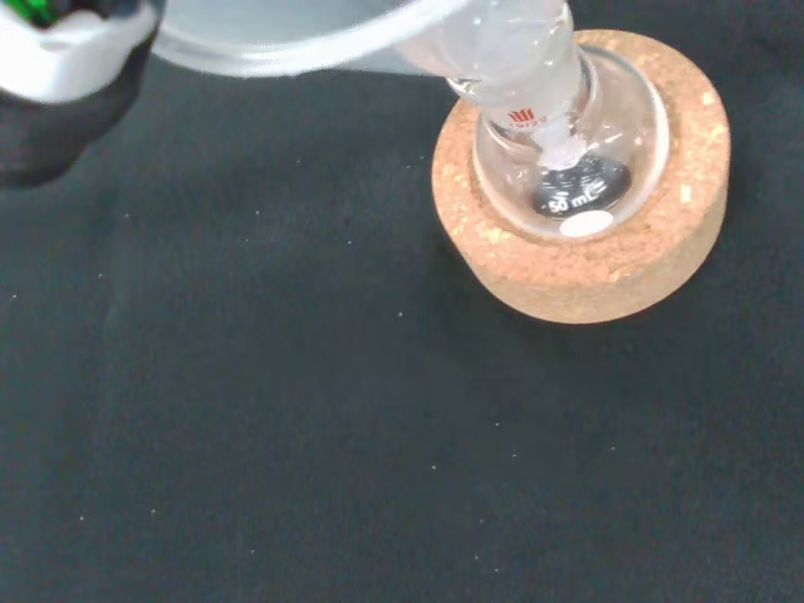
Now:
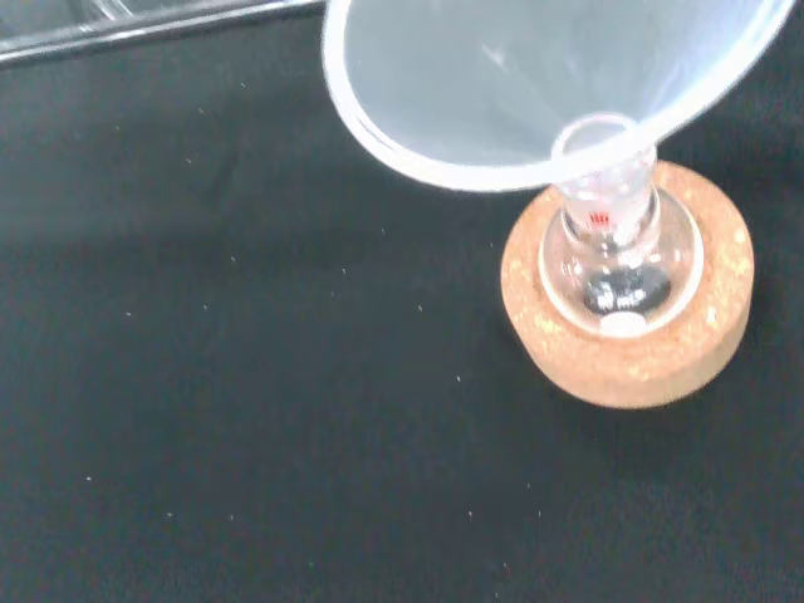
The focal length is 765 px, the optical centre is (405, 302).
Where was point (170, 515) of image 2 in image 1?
[84, 521]
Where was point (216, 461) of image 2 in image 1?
[131, 451]
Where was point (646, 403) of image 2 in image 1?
[619, 313]
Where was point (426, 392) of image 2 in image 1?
[365, 337]
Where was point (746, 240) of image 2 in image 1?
[716, 101]
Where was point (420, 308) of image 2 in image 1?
[347, 243]
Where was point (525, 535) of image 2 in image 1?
[498, 485]
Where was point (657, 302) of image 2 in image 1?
[620, 192]
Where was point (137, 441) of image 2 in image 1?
[37, 441]
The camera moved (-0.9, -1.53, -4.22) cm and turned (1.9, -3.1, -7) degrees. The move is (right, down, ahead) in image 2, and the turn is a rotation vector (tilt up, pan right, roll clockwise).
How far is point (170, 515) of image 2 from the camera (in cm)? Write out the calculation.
Same point in image 1: (84, 521)
Lens distortion: small
Corrected for the turn = (84, 521) rotated by (-1.9, 3.1, 7) degrees = (104, 506)
Shift in x = 104 - 170 = -66 px
Pixels from centre = 104 - 405 = -301 px
Depth = (focal length * move right - pixels from centre * move ahead) / shift = (765 * (-0.9) - (-301) * (-4.22)) / (-66) = (-688.5 - 1270.22) / (-66) = -1958.72 / (-66) = 29.7 cm
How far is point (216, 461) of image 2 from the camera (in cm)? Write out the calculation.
Same point in image 1: (131, 451)
Lens distortion: small
Corrected for the turn = (131, 451) rotated by (-1.9, 3.1, 7) degrees = (158, 443)
Shift in x = 158 - 216 = -58 px
Pixels from centre = 158 - 405 = -247 px
Depth = (focal length * move right - pixels from centre * move ahead) / shift = (765 * (-0.9) - (-247) * (-4.22)) / (-58) = (-688.5 - 1042.34) / (-58) = -1730.84 / (-58) = 29.8 cm
